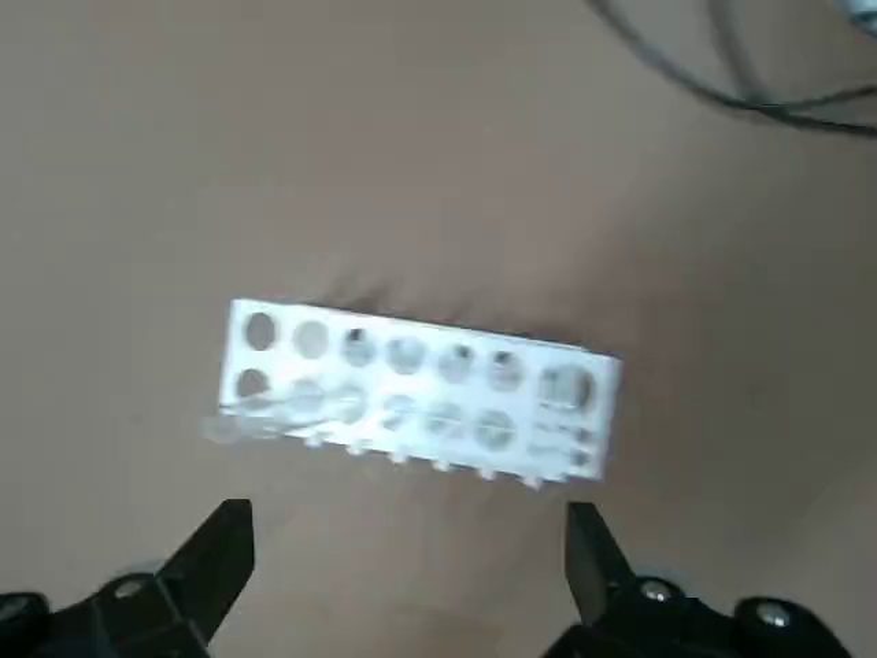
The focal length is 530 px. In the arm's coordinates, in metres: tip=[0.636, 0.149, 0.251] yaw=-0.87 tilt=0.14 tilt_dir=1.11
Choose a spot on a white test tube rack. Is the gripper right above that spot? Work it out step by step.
White test tube rack: at (418, 391)
Going straight down, the gripper lands at: (446, 424)
Gap right in the picture ≈ -0.016 m
Gap up in the picture ≈ 0.019 m
Picture right, in the arm's axes = (cos(yaw), sin(yaw)) = (cos(-0.87), sin(-0.87)) = (0.645, -0.764)
Picture up, in the arm's axes = (-sin(yaw), cos(yaw)) = (0.764, 0.645)
Move = gap right × picture right + gap up × picture up = -0.016 × (0.645, -0.764) + 0.019 × (0.764, 0.645) = (0.004, 0.024) m
Target = tip + move = (0.636, 0.149) + (0.004, 0.024) = (0.640, 0.173) m
Length of the move = √(0.004² + 0.024²) = 0.024 m
Lined up (within 0.02 m)? 0.024 ≥ 0.02, so no
